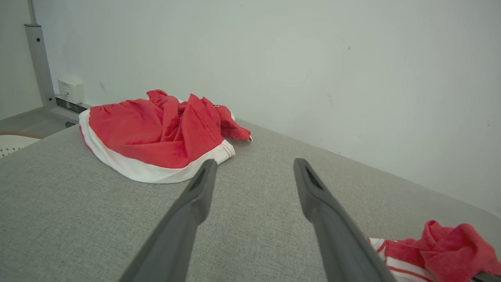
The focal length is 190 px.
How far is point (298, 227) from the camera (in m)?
0.226
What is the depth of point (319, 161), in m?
0.386
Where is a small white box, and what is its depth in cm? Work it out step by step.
Position in the image: (70, 84)
Endpoints: (69, 78), (73, 103)
Apparent size = √((73 - 69)² + (103 - 78)²) = 25 px
True size ≈ 10.3 cm
Distance from the camera = focal length · true size / apparent size = 190 · 10.3 / 25 = 78.3 cm
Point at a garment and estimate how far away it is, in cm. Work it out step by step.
Position in the image: (154, 136)
Endpoints: (96, 155), (234, 117)
Apparent size = √((234 - 96)² + (155 - 117)²) = 143 px
True size ≈ 19.8 cm
Distance from the camera = focal length · true size / apparent size = 190 · 19.8 / 143 = 26.3 cm
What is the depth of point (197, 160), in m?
0.241
